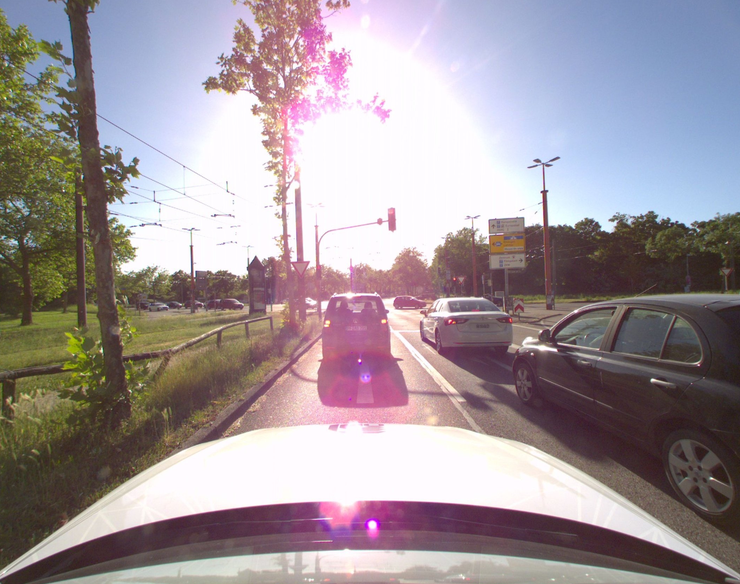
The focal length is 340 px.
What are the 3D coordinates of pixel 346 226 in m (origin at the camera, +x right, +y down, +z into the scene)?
(-1.31, -3.34, 17.77)

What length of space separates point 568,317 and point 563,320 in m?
0.10

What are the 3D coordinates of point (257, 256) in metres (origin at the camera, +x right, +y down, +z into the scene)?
(-10.33, -3.15, 30.45)

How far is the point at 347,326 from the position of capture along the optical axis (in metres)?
8.12

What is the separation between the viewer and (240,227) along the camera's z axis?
881 inches

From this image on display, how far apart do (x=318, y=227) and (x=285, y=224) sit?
1127 inches

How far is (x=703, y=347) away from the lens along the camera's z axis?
2.55 metres

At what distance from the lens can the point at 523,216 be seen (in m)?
22.5

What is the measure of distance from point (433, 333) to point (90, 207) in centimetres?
807

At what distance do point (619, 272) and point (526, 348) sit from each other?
72996 millimetres

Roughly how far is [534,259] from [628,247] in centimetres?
1571

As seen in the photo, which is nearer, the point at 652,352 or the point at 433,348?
the point at 652,352

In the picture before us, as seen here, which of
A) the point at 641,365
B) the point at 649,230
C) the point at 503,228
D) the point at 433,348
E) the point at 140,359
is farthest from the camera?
the point at 649,230

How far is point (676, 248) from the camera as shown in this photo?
4521 cm

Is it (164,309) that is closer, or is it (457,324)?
(457,324)

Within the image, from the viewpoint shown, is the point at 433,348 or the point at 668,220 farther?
the point at 668,220

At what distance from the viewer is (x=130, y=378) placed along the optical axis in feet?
12.3

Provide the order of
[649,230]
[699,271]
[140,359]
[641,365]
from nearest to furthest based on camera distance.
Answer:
[641,365], [140,359], [699,271], [649,230]

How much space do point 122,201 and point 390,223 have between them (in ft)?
46.2

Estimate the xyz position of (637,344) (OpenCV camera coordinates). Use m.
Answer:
(2.56, 0.50, 3.43)

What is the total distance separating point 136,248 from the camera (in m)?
30.3

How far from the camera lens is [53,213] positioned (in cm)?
2029

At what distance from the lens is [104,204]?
3.48 m
